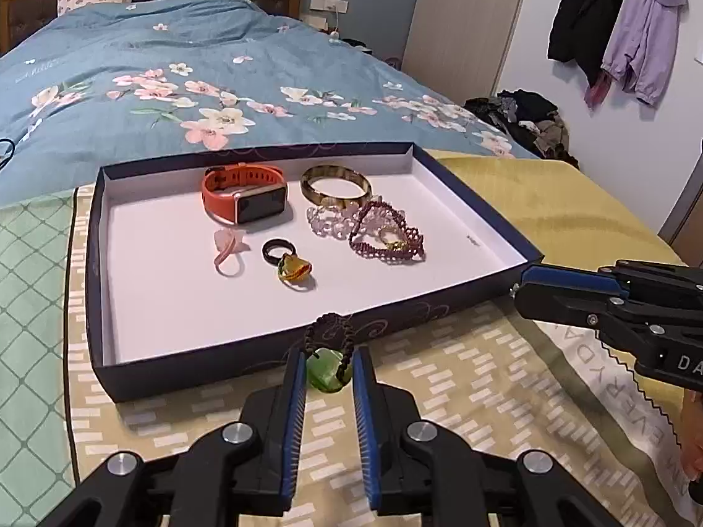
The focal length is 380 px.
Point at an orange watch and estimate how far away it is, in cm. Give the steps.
Position in the image: (245, 206)
Opposite edges: (202, 199), (287, 187)
Size in the image = √((287 − 202)² + (199 − 187)²) = 86 px
Physical size ≈ 6.2 cm
Depth = focal length × physical size ÷ size in the image = 380 × 6.2 ÷ 86 = 27.4 cm
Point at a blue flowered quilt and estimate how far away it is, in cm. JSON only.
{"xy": [114, 83], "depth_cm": 58.9}
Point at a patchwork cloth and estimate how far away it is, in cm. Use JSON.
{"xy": [21, 421], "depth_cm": 13.0}
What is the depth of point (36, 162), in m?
0.38
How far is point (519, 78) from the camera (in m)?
1.65
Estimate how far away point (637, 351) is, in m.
0.11
